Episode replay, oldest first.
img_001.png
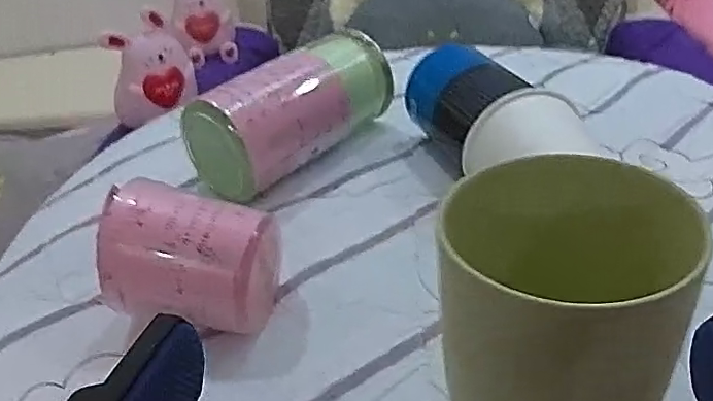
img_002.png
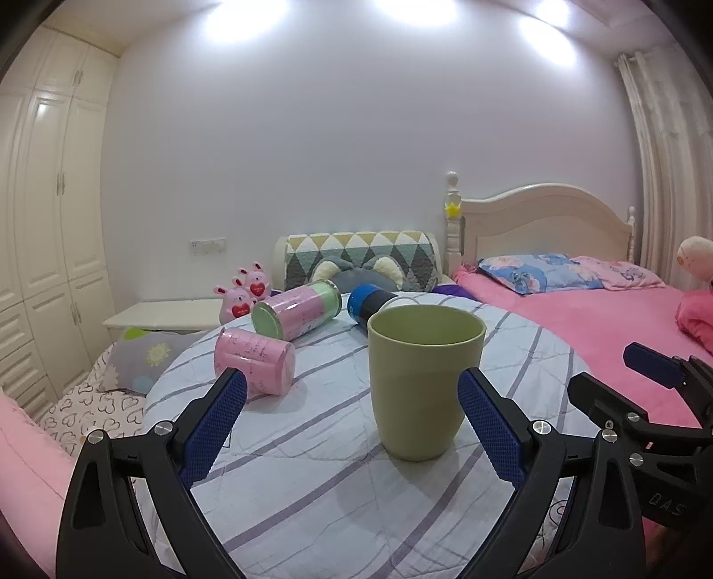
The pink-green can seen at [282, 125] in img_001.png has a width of 0.063 m.
